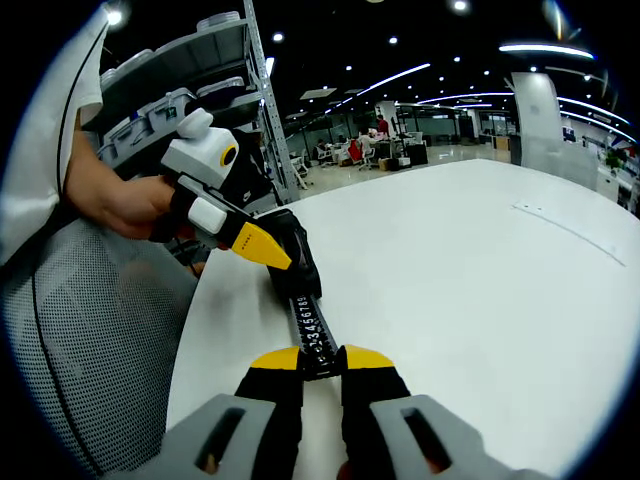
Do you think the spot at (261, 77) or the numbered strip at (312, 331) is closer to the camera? The numbered strip at (312, 331).
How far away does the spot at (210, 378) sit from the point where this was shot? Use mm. 140 millimeters.
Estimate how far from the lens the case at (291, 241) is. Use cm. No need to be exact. 20 centimeters.
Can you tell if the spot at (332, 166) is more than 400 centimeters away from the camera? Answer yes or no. Yes.
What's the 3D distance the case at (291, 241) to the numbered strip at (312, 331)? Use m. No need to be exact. 0.09 meters.
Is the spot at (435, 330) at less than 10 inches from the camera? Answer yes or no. Yes.
